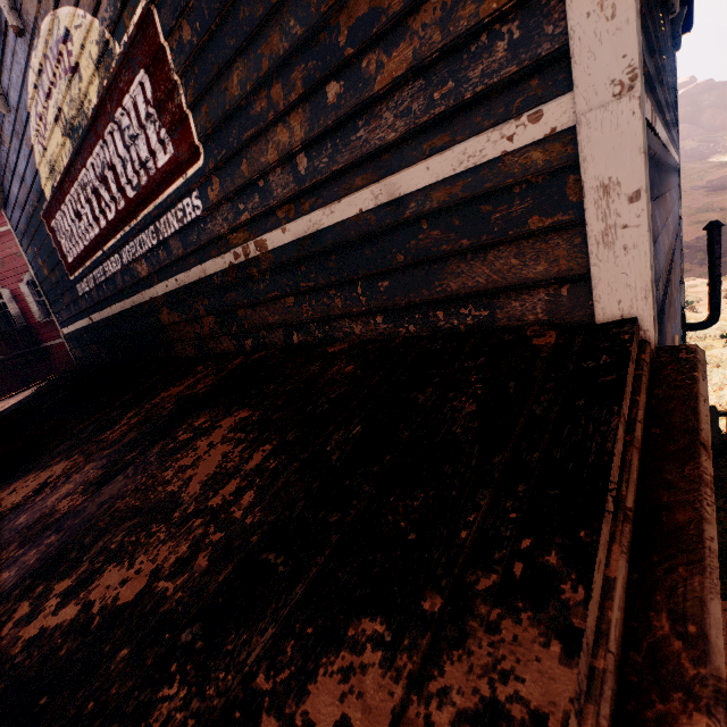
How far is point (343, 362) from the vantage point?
2.13 metres

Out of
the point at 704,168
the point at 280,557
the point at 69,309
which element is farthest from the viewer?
the point at 704,168

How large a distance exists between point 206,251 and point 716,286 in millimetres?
8087

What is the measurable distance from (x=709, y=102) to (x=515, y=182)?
180 ft

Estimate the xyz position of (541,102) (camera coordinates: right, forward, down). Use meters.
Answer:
(0.65, 1.34, -0.96)

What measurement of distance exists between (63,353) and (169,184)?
46.2ft

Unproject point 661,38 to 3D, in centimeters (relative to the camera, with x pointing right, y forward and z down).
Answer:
(249, 304, -272)

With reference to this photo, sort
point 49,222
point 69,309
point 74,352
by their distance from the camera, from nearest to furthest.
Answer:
point 49,222 → point 69,309 → point 74,352

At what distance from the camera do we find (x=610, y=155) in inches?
49.2

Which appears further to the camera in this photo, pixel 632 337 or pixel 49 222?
pixel 49 222

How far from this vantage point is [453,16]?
1417 millimetres

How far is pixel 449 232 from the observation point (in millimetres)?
1728

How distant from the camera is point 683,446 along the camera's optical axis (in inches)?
40.5

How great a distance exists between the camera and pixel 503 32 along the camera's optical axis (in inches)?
52.9

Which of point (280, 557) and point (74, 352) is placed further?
point (74, 352)

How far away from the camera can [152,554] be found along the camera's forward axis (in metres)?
1.31

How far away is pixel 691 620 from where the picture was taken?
0.72 meters

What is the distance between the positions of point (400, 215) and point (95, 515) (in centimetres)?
208

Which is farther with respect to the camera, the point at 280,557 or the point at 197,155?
the point at 197,155

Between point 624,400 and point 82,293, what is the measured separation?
287 inches

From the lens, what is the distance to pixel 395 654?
0.73 m

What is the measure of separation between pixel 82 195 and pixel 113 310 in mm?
1507

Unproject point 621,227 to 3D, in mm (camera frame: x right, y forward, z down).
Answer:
(927, 1304, -487)
